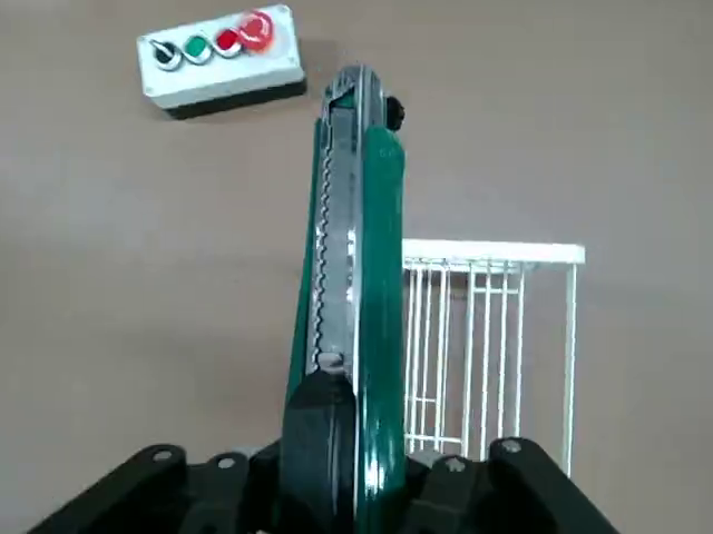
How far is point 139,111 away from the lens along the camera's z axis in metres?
0.527

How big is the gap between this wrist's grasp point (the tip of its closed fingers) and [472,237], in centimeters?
37.0

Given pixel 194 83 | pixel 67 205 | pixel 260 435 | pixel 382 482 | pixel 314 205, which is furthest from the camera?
pixel 67 205

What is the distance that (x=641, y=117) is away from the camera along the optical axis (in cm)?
48.1

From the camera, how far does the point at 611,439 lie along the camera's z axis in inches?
18.23

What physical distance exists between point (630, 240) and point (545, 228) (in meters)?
0.093

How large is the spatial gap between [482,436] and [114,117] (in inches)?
22.78

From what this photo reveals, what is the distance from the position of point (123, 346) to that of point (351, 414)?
496mm

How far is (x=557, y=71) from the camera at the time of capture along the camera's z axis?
1.611 feet

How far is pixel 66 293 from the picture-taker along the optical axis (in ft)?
1.708

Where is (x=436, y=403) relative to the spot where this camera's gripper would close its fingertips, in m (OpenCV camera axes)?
(0.095, 0.095, 0.322)

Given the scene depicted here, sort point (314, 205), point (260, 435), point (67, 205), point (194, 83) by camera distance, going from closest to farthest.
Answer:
1. point (314, 205)
2. point (194, 83)
3. point (260, 435)
4. point (67, 205)

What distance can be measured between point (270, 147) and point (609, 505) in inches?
21.66

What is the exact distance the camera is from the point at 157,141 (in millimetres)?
523

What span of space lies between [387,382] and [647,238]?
481 mm

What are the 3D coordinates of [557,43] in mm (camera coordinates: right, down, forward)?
(230, -260, 493)

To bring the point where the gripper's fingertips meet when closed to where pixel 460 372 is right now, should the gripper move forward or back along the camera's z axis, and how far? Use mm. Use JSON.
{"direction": "forward", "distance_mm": 323}

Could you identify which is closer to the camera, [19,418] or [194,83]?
[194,83]

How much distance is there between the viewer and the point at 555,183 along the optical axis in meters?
0.484

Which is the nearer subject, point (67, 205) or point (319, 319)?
point (319, 319)

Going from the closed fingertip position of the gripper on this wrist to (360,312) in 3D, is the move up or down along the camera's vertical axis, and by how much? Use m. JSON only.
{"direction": "up", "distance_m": 0.043}

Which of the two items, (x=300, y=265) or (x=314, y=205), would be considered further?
(x=300, y=265)

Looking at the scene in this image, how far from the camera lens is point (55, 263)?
0.524 m

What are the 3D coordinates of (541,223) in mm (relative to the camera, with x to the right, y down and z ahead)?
(206, -52, 482)

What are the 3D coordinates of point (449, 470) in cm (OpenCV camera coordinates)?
(2.2, 4.8, 10.3)

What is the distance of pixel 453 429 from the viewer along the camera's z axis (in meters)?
0.477

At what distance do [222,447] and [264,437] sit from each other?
52 millimetres
